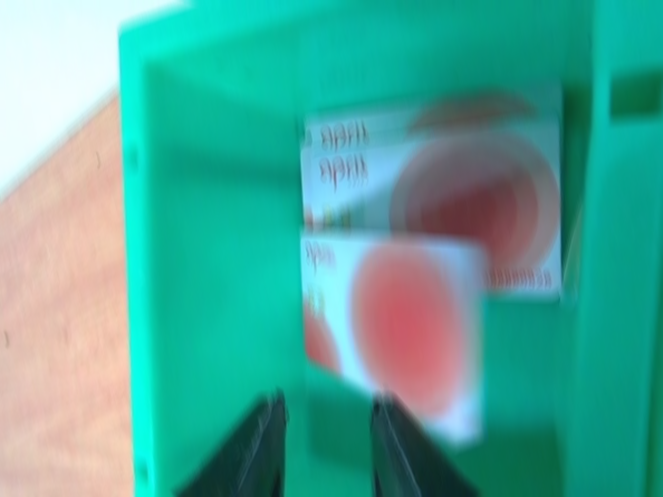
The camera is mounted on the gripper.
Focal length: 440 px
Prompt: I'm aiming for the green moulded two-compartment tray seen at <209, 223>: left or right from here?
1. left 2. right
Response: 1

